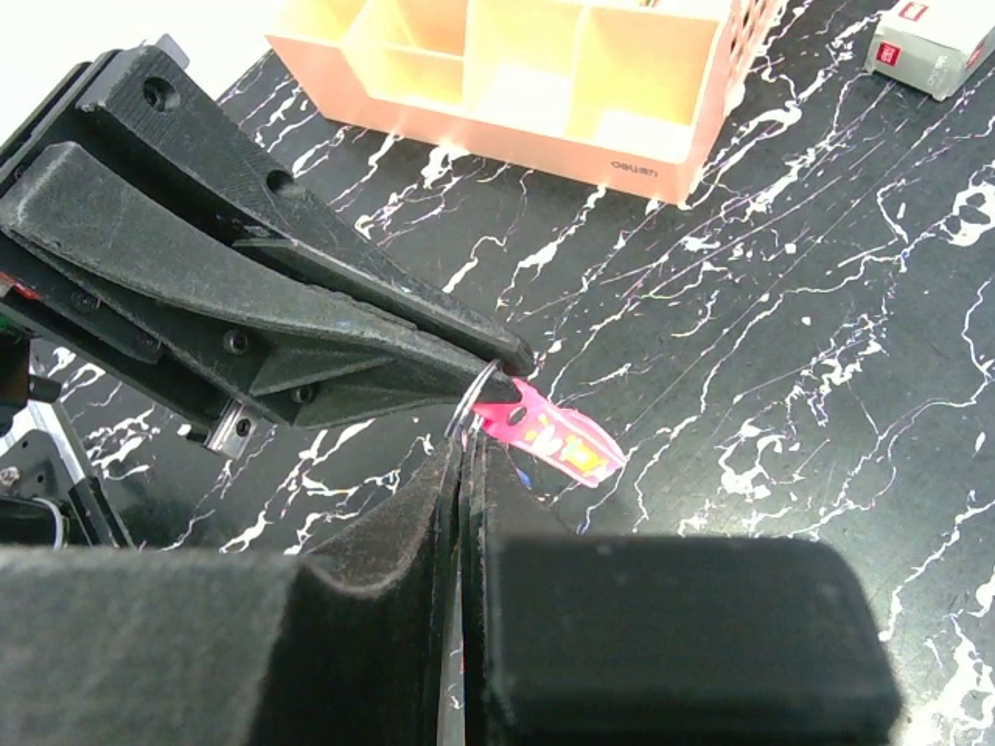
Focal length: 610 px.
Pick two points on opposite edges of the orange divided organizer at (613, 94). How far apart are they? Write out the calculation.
Real span: about 33.2 cm
Edge pixels: (313, 101), (737, 101)
Apparent span = 737 - 313 = 424 px
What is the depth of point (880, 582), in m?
0.296
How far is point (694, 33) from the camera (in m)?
0.345
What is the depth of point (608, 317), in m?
0.385
